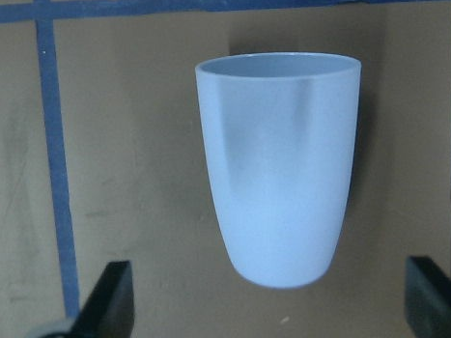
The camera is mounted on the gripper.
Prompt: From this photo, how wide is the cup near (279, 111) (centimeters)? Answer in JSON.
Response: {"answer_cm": 6.7}

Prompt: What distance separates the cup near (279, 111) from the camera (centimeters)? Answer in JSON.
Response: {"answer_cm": 18.3}

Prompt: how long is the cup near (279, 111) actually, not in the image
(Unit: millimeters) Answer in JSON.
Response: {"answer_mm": 121}

